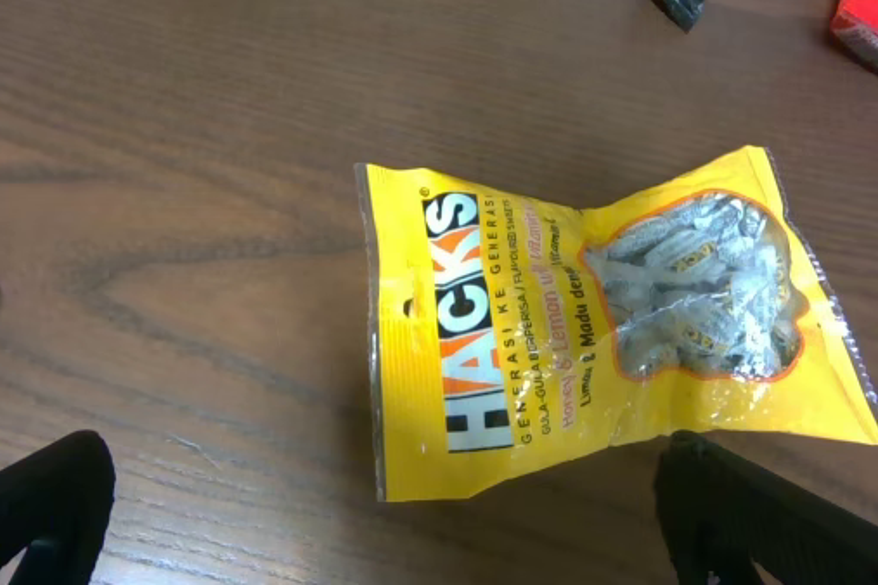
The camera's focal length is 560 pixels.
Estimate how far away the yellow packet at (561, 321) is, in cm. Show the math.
True span ≈ 15.9 cm
Endpoints: (371, 334), (836, 304)
Span in the image = √((836 - 371)² + (334 - 304)²) = 466 px
Distance = focal length × true span / span in the image = 560 × 15.9 / 466 = 19.1 cm
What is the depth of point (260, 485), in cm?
18.9
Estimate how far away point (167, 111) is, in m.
0.245
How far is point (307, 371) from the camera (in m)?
0.205
